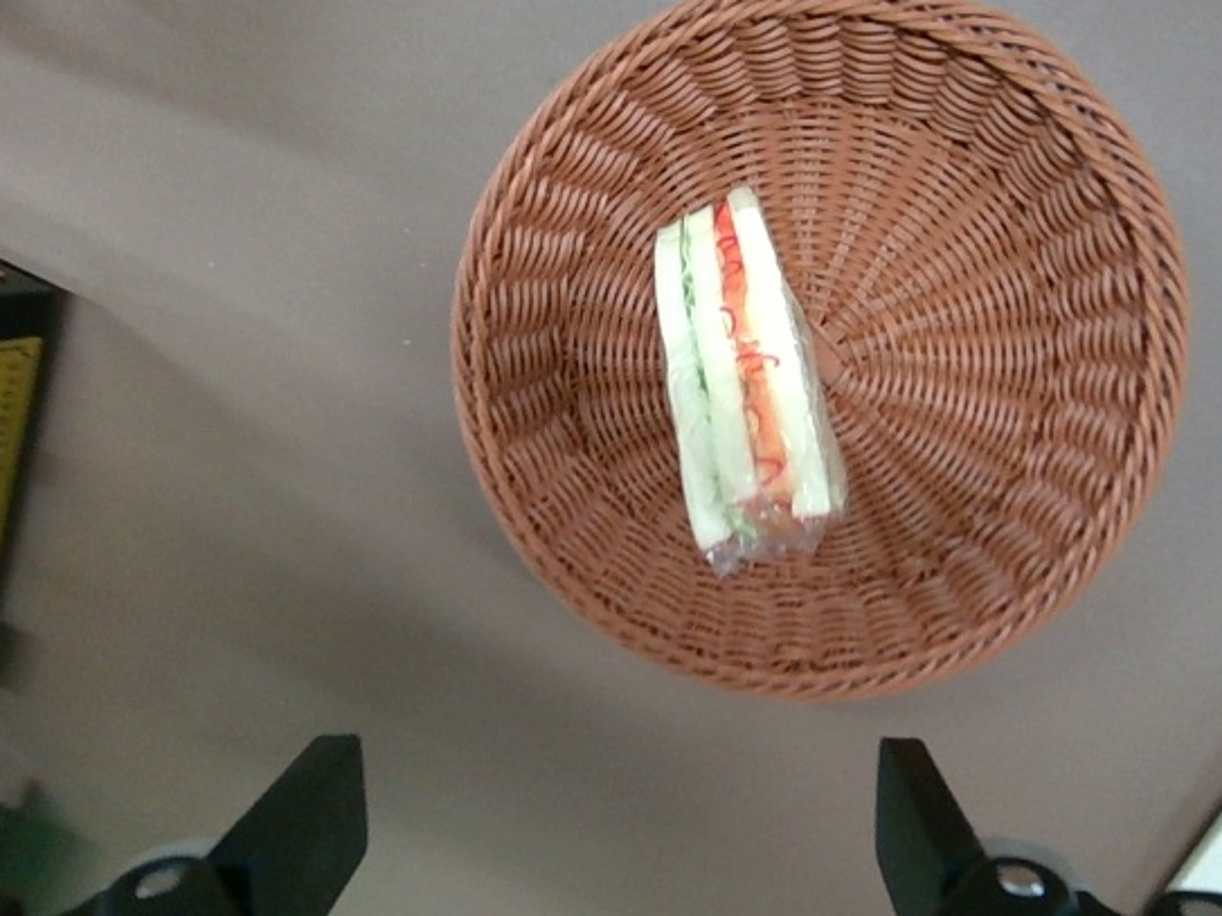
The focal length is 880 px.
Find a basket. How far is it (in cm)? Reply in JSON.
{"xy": [982, 214], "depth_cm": 36.5}
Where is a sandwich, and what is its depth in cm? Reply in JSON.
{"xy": [746, 379], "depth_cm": 31.4}
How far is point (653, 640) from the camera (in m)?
0.39
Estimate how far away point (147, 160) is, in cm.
41.6
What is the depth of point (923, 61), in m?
0.33
